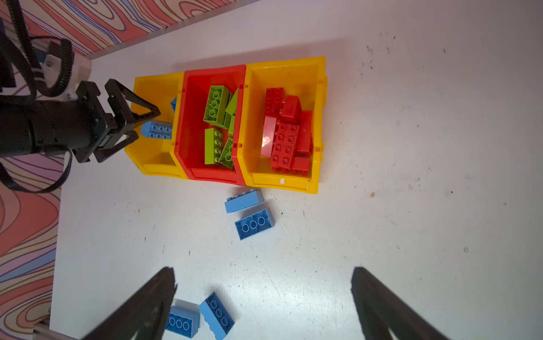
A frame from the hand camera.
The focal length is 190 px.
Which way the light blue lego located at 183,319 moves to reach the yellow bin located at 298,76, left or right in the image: right.
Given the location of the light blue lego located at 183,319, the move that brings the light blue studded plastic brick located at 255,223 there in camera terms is 14 centimeters left, 18 centimeters down and 2 centimeters forward.
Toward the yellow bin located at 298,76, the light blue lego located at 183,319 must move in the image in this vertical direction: up.
